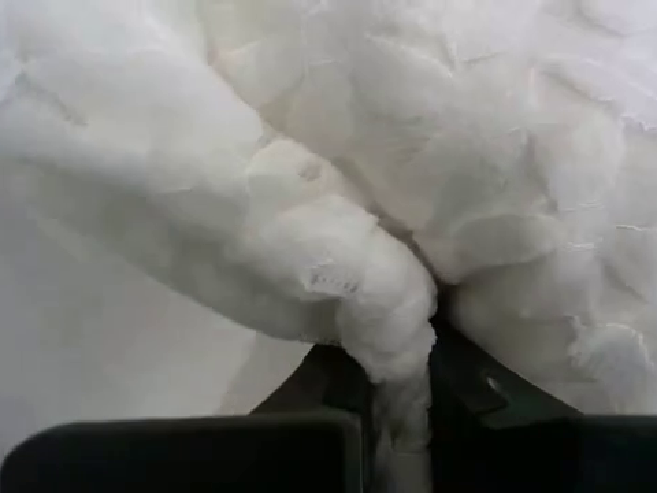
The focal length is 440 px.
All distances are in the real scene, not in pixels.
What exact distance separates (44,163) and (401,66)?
0.209 feet

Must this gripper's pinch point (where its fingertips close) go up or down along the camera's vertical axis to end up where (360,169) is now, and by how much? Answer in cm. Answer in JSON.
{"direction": "up", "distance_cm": 3.5}

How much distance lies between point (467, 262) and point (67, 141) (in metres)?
0.074

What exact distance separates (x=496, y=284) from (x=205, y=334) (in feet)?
0.568

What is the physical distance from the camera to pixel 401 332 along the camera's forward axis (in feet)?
0.260

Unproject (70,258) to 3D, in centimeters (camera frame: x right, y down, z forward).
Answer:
(-10.0, 0.5, 17.6)

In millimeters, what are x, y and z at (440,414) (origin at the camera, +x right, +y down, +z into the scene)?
(18, 27, 69)

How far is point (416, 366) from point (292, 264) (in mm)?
28

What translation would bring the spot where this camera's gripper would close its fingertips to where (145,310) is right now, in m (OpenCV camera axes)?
(-0.097, 0.008, 0.092)

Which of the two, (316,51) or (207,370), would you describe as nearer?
(316,51)

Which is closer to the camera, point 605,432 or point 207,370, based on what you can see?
point 605,432

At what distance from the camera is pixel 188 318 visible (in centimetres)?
21.7

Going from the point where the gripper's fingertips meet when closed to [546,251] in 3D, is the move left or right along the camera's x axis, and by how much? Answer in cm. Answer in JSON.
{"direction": "right", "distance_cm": 2.6}

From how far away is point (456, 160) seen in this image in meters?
0.081

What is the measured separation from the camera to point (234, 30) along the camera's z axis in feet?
0.272

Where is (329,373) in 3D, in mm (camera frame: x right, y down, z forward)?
(0, 20, 71)

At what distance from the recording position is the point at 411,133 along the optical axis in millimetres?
82

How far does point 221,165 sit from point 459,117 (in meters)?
0.043

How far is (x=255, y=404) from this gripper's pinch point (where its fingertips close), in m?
0.174

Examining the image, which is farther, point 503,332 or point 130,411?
point 130,411

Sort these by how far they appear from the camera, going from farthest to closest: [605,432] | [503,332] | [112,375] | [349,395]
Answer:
[112,375], [503,332], [349,395], [605,432]

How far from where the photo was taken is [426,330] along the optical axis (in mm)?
82

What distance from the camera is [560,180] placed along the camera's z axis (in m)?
0.080

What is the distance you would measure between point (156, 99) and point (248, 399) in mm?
211

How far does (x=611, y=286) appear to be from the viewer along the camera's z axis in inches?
3.34

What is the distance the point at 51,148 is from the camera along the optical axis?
0.075 metres

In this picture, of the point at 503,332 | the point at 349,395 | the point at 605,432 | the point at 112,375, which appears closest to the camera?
the point at 605,432
